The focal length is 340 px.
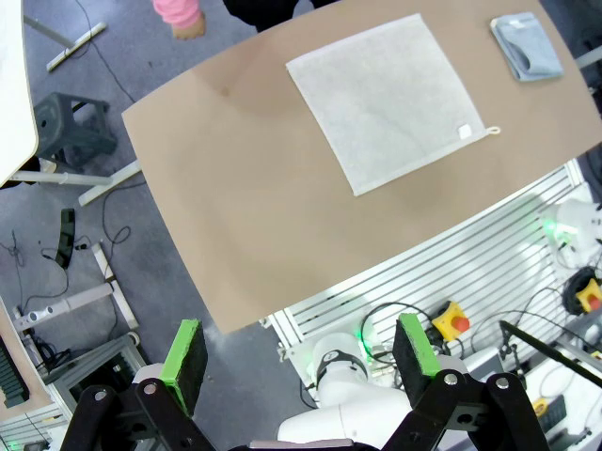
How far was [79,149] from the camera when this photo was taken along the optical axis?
1.668 meters

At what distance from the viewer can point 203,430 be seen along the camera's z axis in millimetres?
1754

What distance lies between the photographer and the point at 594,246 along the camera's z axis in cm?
70.9

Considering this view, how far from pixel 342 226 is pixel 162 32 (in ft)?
5.487

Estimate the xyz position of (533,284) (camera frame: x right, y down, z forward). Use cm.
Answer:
(69.9, 15.6, 84.6)

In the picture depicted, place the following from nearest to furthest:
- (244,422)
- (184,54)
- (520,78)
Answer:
(520,78), (184,54), (244,422)

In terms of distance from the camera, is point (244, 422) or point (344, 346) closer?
point (344, 346)

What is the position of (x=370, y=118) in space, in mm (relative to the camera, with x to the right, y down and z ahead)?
(153, -247, 708)

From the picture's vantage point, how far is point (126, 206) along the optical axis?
1.700m

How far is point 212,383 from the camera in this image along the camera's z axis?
1.725 meters

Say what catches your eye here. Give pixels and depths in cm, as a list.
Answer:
- cream towel (381, 99): 70.3 cm

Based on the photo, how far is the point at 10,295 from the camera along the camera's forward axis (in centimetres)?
178.7

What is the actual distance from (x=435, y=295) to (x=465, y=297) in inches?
3.57

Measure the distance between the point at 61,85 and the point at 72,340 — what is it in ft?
5.387

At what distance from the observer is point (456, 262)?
0.855m

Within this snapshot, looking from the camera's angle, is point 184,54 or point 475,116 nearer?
point 475,116

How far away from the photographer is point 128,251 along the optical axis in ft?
5.623

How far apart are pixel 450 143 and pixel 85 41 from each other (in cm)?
217.2
